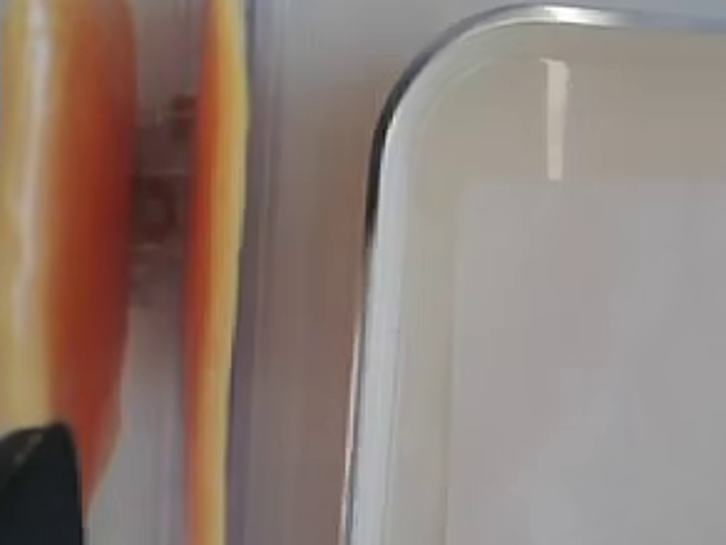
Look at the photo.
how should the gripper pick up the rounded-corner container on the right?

Pinch it gently by the rim and keep it level, since it could be slick or brittle.

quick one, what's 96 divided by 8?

96 divided by 8 is 12.

how far away is the spot near (63, 235) from the camera in this shot
Measure in m.

0.150 m.

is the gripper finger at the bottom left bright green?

no, it's black

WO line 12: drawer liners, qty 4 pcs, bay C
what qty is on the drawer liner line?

4 pcs

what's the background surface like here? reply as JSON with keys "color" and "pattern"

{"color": "light grey", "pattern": "plain"}

How far back from the lens is pixel (433, 182)? Measure in m.

0.241 m.

